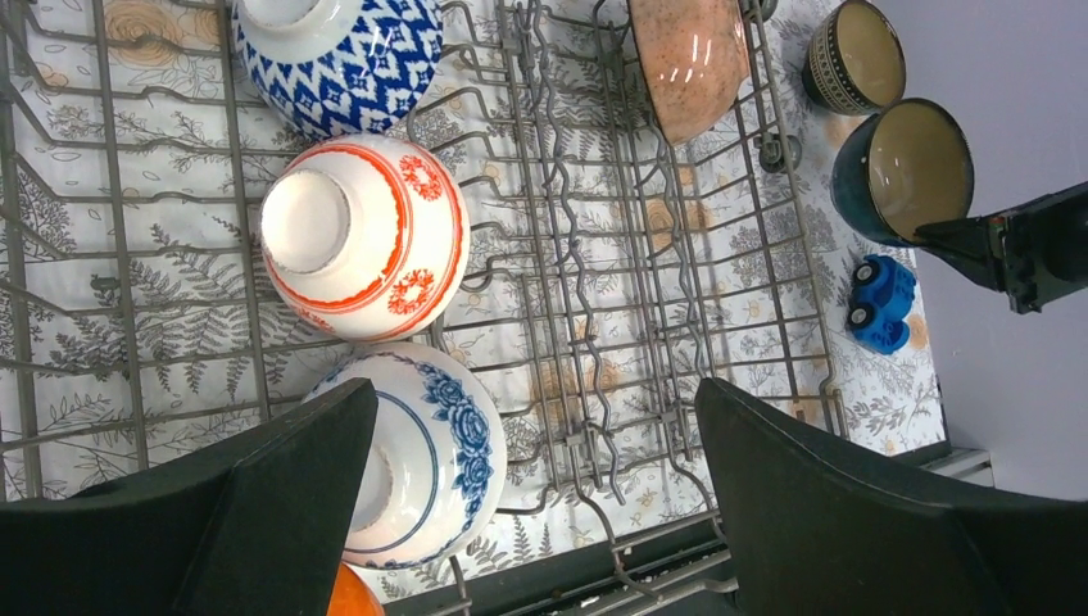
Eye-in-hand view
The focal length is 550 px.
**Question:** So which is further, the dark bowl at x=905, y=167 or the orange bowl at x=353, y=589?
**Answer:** The dark bowl.

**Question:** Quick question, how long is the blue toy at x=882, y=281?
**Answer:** 0.10 metres.

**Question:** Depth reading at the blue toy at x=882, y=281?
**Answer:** 0.55 metres.

